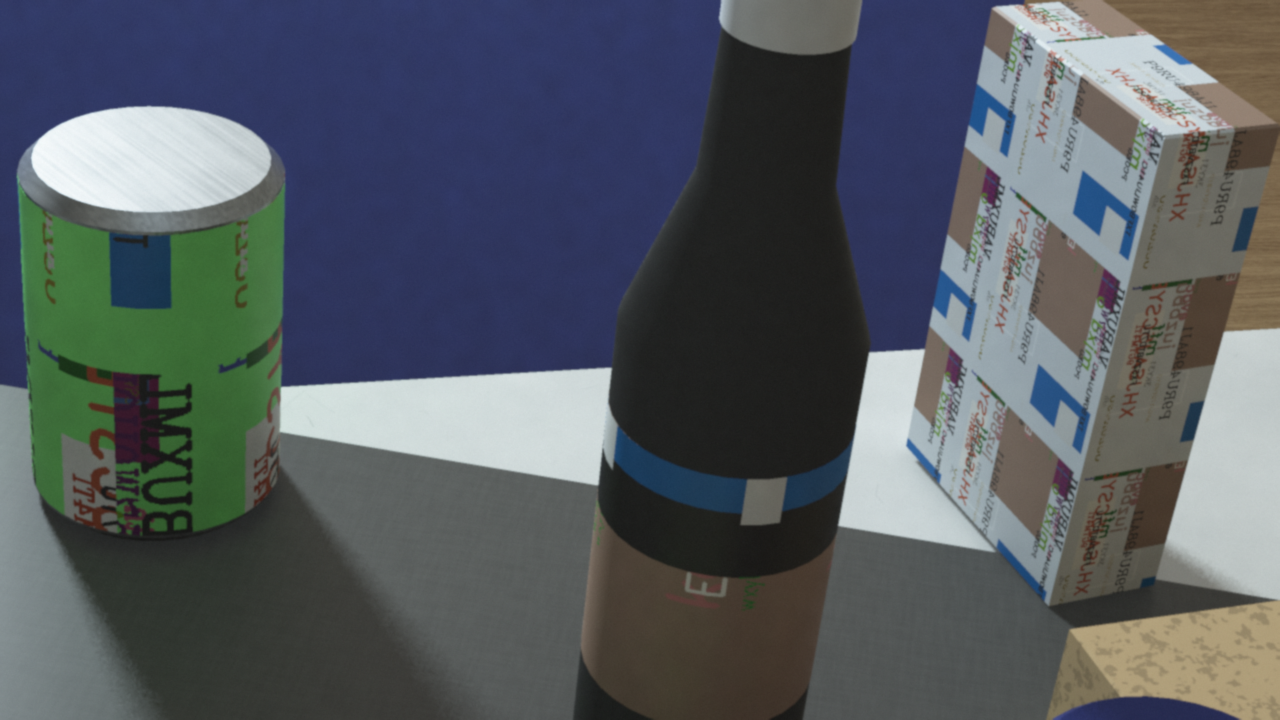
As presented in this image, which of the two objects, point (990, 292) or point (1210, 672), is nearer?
point (1210, 672)

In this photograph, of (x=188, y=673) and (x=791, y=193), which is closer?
(x=791, y=193)

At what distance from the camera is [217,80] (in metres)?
1.006

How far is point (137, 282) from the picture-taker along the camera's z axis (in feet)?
1.971

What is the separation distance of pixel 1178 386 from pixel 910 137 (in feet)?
1.638

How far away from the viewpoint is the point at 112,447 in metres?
0.629

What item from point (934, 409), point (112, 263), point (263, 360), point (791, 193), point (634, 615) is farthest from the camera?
point (934, 409)

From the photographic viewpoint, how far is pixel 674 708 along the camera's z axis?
0.541 meters

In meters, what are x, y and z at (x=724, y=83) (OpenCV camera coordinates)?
(0.018, -0.060, 0.478)

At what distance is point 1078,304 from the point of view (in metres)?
0.632

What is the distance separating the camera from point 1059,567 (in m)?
0.660

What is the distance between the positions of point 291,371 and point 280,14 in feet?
0.628

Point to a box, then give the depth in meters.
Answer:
[1084,292], 0.629 meters

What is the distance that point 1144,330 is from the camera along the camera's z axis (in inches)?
24.46

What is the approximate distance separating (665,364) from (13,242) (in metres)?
0.604

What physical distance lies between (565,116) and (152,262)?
1.588 ft

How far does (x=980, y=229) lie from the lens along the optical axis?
2.217 ft

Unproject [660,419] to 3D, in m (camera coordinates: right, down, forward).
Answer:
(0.005, 0.014, 0.504)
